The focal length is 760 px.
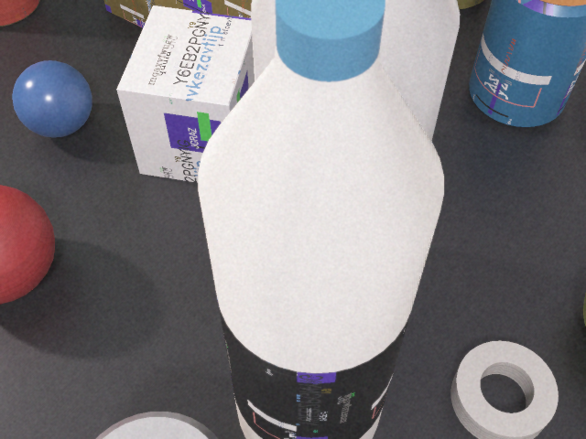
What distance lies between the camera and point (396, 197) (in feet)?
0.788

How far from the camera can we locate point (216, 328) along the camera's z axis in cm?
49.1

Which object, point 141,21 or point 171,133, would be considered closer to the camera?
point 171,133

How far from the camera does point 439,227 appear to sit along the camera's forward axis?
21.08 inches

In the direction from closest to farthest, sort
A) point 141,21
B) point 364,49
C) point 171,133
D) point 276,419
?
point 364,49 < point 276,419 < point 171,133 < point 141,21

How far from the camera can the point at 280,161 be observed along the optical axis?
23.0 cm

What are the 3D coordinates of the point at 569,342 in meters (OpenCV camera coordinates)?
(0.178, 0.079, 0.486)

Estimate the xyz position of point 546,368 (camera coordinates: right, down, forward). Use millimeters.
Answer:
(153, 90, 457)

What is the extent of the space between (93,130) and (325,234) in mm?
391

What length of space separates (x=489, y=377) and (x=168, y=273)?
22.1 cm

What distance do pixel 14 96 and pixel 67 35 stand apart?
4.62 inches

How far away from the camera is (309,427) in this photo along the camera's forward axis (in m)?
0.368

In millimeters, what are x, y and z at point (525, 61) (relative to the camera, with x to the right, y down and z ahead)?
(162, -110, 527)

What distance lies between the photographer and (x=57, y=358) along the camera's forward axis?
1.575 feet

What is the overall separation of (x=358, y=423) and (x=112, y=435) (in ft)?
0.404

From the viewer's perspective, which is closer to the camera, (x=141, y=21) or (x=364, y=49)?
(x=364, y=49)

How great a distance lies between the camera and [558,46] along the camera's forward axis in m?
0.509

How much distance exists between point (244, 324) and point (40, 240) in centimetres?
22.3

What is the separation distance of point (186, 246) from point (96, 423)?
13.4cm

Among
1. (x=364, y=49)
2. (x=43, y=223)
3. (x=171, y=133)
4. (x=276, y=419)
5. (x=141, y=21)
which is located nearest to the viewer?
(x=364, y=49)

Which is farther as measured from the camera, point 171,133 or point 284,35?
point 171,133

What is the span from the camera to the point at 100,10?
0.660m

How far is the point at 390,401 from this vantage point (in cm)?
46.4
